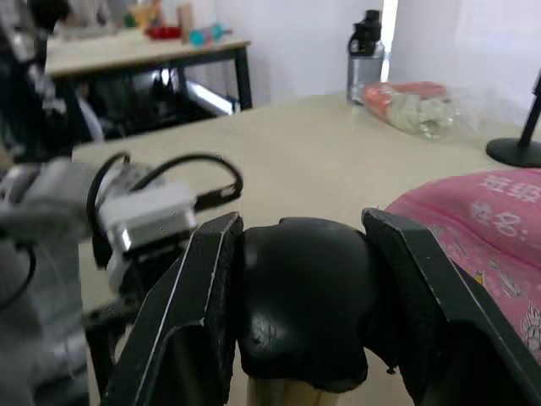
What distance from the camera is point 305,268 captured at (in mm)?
73

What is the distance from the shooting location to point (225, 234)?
77mm

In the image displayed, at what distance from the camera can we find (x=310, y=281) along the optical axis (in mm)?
71

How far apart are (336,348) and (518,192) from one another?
18.5 cm

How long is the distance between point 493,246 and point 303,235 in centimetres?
17.3

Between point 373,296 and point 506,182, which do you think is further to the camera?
point 506,182

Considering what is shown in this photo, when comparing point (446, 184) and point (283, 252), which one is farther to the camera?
point (446, 184)

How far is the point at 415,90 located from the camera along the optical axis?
693 mm

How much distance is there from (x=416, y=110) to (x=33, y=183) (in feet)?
1.975

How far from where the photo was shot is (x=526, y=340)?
0.177 meters

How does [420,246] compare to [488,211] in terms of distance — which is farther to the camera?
[488,211]

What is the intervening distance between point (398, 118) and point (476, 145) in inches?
5.63

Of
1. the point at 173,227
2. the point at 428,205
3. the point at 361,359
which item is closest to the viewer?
the point at 361,359

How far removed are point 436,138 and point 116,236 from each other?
23.28 inches

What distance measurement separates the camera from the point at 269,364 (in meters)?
0.063

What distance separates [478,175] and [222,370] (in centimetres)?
21.4

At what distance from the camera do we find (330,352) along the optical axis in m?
0.063

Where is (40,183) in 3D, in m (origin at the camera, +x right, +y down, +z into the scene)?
(-0.186, -0.012, 0.264)

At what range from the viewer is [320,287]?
7.0 cm

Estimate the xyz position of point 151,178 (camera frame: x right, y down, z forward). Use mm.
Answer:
(-80, -14, 224)

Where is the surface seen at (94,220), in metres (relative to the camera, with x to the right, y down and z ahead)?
(-0.130, 0.016, 0.242)

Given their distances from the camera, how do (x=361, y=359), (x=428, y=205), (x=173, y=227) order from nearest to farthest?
1. (x=361, y=359)
2. (x=173, y=227)
3. (x=428, y=205)

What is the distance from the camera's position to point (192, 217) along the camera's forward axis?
18.7 centimetres
